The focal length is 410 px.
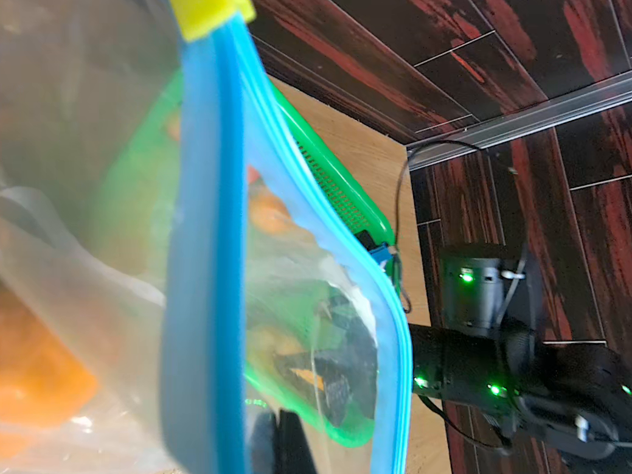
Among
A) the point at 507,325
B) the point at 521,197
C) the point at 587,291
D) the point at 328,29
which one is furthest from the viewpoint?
the point at 521,197

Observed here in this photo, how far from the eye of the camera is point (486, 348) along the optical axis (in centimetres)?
32.7

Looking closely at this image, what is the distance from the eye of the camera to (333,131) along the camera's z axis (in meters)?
0.688

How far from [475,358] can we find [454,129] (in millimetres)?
597

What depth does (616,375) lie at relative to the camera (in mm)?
323

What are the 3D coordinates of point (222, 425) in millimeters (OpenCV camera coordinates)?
(-16, 30, 72)

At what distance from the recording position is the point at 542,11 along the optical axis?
0.508 metres

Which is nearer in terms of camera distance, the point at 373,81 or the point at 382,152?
the point at 373,81

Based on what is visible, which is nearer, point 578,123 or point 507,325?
point 507,325

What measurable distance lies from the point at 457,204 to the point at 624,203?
25.2 centimetres

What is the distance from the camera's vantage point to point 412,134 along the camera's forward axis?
836mm

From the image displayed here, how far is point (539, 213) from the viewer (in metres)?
0.760

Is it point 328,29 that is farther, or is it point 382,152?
point 382,152

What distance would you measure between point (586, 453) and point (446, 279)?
13.3 centimetres

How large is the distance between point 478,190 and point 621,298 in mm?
266

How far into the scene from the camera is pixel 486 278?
0.316 metres

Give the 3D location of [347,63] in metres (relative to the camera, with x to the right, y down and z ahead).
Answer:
(0.043, -0.232, 0.573)

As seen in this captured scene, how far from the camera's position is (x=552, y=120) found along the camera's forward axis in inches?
29.66

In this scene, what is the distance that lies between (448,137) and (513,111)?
12.1 cm

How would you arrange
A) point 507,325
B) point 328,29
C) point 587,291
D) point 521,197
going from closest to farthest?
point 507,325 → point 328,29 → point 587,291 → point 521,197

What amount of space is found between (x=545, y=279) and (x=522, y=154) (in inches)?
8.26

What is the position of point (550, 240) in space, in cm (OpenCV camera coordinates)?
(39.1, 0.0, 74.6)

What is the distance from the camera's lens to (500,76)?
0.648 metres
